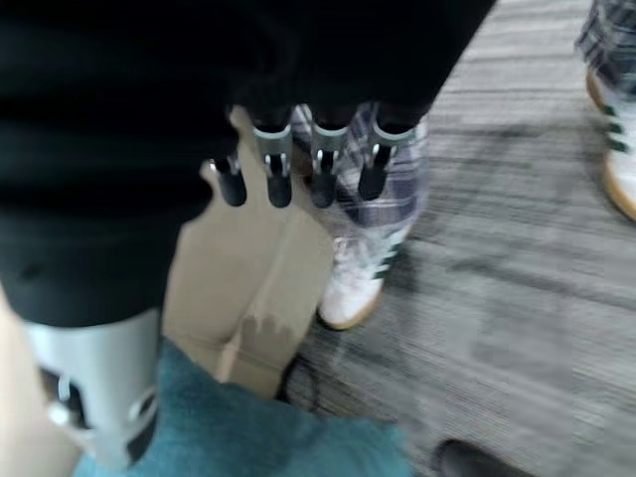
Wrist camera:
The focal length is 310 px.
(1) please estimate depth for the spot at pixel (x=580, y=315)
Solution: 40.5 cm
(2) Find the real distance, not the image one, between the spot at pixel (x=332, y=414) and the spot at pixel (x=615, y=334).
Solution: 37.7 cm
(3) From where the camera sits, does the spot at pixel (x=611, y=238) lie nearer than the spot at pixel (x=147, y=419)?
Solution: No
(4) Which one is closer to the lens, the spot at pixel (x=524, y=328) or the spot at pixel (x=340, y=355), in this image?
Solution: The spot at pixel (x=524, y=328)
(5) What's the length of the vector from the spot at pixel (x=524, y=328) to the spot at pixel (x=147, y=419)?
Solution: 48.3 cm
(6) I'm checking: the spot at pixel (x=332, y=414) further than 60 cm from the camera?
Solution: No
